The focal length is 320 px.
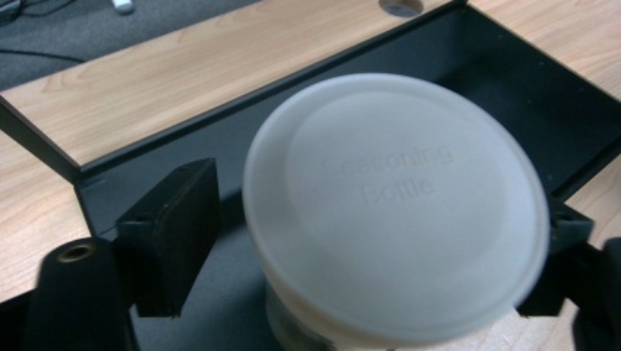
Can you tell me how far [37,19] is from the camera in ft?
5.38

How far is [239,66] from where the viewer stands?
0.920ft

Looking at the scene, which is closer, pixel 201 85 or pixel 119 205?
pixel 119 205

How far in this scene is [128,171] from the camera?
21.1cm

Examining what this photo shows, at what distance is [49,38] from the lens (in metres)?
1.56

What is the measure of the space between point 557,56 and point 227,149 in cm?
31.3

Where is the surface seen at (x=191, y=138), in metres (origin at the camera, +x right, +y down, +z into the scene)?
(-0.086, -0.027, 0.228)

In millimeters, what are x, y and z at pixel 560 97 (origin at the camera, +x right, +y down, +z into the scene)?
(209, -66, 264)

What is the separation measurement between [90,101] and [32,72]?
1684 millimetres

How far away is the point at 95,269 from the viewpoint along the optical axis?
61 mm

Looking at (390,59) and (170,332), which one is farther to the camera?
(390,59)

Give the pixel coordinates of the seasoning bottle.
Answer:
(396, 212)

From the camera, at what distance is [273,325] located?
16.4 centimetres

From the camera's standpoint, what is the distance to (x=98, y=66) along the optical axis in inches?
10.88

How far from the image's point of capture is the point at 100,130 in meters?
0.24

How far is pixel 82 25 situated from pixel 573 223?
6.933ft

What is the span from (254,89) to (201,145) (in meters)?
0.07

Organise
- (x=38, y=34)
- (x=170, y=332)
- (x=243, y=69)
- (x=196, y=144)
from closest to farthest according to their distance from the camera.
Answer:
(x=170, y=332) → (x=196, y=144) → (x=243, y=69) → (x=38, y=34)
